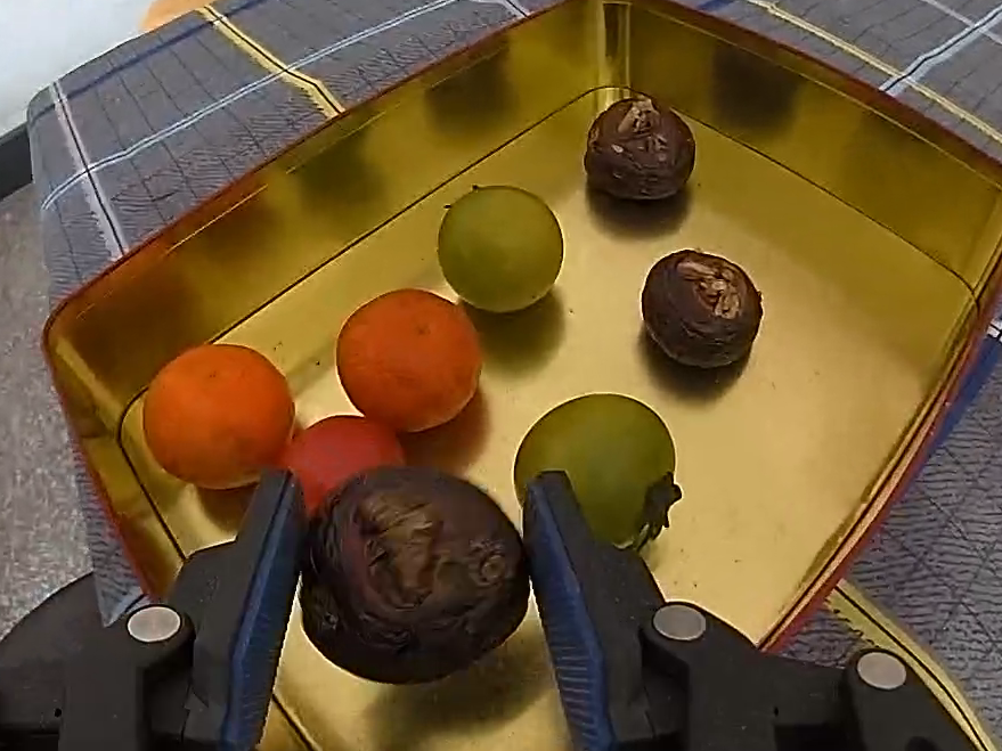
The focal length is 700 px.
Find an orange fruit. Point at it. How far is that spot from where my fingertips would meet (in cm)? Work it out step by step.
Where the fingertips would meet: at (415, 506), depth ≈ 12.9 cm
Orange fruit: at (410, 356), depth ≈ 17.0 cm
Ahead = object depth − fingertip depth = 17.0 − 12.9 = 4.1 cm
Right of the fingertips ≈ -0.1 cm
Down from the fingertips ≈ -2.6 cm
Distance = √(ahead² + right² + down²) = √(4.1² + (-0.1)² + (-2.6)²) = 4.9 cm
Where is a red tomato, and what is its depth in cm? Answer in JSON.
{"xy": [334, 449], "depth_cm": 15.8}
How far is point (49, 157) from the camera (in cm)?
32.8
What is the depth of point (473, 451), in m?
0.18
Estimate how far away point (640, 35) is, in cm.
24.2
